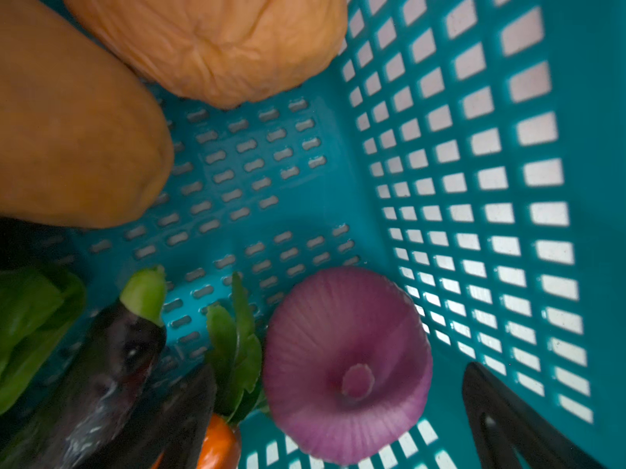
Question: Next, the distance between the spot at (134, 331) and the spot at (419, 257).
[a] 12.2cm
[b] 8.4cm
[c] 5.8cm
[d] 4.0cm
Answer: a

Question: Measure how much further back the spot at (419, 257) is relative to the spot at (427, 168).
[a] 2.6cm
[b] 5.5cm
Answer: a

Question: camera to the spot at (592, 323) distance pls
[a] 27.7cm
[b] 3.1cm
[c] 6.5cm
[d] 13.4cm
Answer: c

